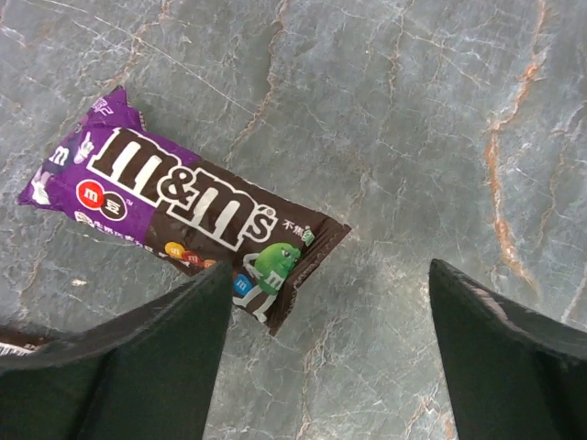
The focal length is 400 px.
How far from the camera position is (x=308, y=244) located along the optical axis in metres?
0.16

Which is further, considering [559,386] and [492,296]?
[492,296]

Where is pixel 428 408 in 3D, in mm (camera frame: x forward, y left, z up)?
(182, -64, -90)

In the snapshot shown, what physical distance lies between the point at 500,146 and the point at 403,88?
0.06 m

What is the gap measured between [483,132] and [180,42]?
152 millimetres

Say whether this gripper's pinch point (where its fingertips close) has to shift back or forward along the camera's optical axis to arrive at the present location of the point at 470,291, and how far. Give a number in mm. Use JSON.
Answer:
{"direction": "back", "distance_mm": 44}

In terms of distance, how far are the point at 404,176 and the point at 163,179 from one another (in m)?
0.11

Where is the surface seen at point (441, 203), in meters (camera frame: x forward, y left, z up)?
(0.188, -0.073, 0.008)

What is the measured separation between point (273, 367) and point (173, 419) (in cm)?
8.8

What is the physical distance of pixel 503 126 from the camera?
0.19 m

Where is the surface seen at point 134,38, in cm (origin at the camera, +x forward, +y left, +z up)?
(18.7, 7.1, 8.2)

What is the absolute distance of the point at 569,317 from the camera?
0.612 feet

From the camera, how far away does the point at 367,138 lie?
0.19 metres

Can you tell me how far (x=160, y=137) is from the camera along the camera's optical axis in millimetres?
166

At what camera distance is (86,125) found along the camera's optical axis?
0.16 meters

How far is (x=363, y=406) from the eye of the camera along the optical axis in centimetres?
18.1

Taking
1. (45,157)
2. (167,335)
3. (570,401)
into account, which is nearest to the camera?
(570,401)

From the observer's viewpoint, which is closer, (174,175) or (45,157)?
(174,175)

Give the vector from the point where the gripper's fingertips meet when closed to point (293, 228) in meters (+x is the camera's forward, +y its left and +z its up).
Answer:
(0.011, 0.013, 0.016)

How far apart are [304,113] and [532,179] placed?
120mm

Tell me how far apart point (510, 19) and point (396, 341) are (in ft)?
0.57

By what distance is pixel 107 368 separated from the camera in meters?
0.07

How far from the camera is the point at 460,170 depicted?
18.9 cm

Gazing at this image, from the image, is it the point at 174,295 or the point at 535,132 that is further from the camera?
the point at 535,132

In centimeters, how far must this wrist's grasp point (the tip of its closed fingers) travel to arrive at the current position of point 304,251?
1.7

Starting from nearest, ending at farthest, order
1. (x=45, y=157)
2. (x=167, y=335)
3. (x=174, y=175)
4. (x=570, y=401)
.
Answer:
(x=570, y=401) → (x=167, y=335) → (x=174, y=175) → (x=45, y=157)

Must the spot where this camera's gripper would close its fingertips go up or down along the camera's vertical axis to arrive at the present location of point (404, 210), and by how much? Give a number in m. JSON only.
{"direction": "up", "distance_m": 0.024}
